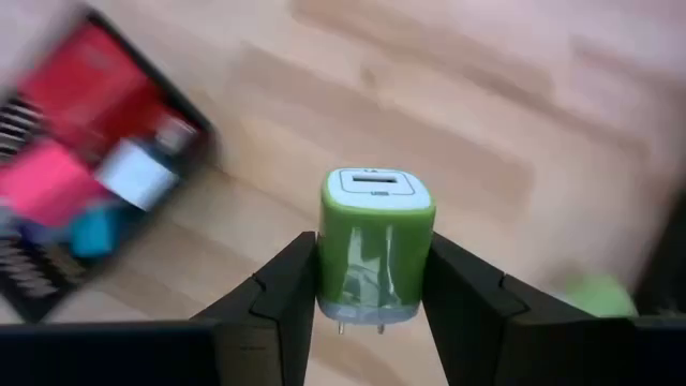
> Find the true width of the green usb charger. Answer in metres.
0.027 m.
> What's the span of the green usb charger along its longest direction?
A: 0.059 m
B: 0.083 m
C: 0.042 m
D: 0.030 m
C
> Looking at this photo, what's the depth of the green usb charger?
A: 0.028 m
B: 0.016 m
C: 0.083 m
D: 0.048 m
C
